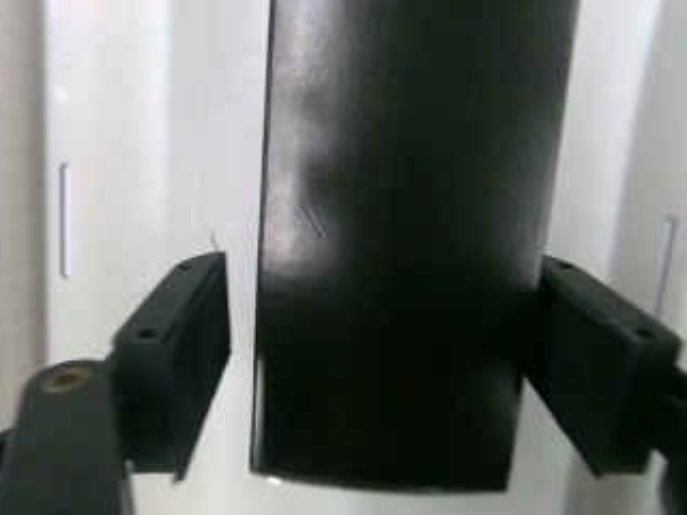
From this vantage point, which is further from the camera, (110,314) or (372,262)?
(110,314)

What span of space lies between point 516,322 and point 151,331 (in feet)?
0.196

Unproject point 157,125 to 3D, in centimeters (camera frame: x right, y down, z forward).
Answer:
(-5.4, -3.8, 13.2)

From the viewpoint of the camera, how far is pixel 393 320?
7.9 centimetres

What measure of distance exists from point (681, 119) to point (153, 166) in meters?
0.146

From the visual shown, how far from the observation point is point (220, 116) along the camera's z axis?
0.131 m

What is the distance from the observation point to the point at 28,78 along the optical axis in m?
0.128

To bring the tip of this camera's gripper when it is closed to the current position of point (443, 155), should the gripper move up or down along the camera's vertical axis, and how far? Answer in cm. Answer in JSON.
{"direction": "up", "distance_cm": 2.4}

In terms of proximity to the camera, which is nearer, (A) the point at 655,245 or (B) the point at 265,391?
(B) the point at 265,391

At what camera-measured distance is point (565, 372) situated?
8.0cm

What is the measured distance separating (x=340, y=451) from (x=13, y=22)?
0.139 m

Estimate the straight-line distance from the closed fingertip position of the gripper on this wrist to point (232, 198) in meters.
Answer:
0.049

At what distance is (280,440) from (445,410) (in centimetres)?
3.0

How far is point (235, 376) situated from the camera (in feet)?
0.464

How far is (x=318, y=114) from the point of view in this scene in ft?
0.246

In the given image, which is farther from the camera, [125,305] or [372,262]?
[125,305]

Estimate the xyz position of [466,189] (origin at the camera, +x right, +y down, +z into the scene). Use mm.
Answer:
(20, -11, 77)

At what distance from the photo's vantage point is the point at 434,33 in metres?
0.073

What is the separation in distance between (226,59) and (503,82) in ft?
0.276

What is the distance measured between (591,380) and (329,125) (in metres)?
0.057

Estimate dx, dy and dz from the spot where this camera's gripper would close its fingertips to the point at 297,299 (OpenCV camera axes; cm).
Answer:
(-1.2, 0.0, -3.5)

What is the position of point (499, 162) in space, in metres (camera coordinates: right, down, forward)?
(0.025, -0.015, 0.076)

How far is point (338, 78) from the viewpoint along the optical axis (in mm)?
74

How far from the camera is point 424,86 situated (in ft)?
0.242

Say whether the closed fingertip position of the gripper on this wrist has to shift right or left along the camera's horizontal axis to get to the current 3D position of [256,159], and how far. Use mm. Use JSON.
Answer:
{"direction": "left", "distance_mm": 29}
